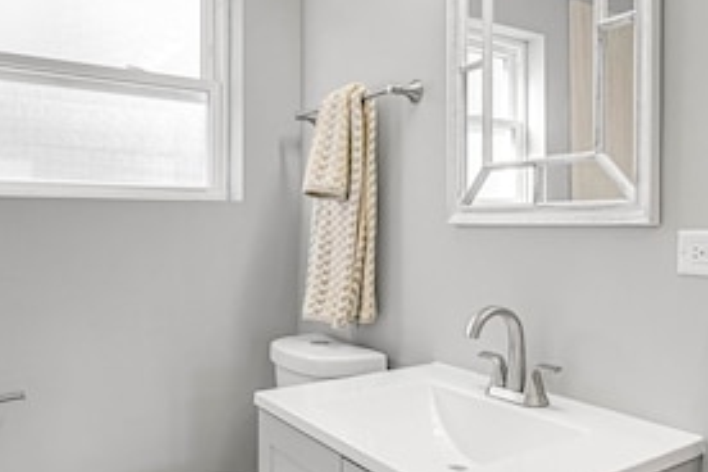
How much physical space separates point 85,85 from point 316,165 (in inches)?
32.2

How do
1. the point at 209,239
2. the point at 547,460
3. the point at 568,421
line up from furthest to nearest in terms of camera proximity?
the point at 209,239, the point at 568,421, the point at 547,460

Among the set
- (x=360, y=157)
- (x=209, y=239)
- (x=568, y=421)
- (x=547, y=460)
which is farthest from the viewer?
(x=209, y=239)

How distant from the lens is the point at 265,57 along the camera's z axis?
2.39 metres

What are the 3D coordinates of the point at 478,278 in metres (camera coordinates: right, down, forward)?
(0.33, 0.11, 1.59)

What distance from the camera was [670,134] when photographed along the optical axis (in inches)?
43.1

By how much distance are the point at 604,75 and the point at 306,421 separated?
2.98ft

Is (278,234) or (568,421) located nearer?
(568,421)

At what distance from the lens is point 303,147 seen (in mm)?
2468

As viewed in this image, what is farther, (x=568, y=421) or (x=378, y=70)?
(x=378, y=70)

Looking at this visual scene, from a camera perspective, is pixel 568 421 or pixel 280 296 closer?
pixel 568 421

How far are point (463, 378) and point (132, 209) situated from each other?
1245 mm

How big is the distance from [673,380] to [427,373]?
68cm

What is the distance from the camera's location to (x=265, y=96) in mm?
2395

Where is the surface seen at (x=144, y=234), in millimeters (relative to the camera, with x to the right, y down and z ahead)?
(-647, -10, 2231)

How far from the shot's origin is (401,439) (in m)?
1.17

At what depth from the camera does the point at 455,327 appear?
168 centimetres

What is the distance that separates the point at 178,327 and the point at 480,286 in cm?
115

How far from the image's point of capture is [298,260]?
2.49m

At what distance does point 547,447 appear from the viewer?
3.56 ft

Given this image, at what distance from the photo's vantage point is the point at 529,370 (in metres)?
1.39

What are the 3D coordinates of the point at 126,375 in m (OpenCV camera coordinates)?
(-0.69, 0.44, 2.21)

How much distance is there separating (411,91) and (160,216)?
0.98 m
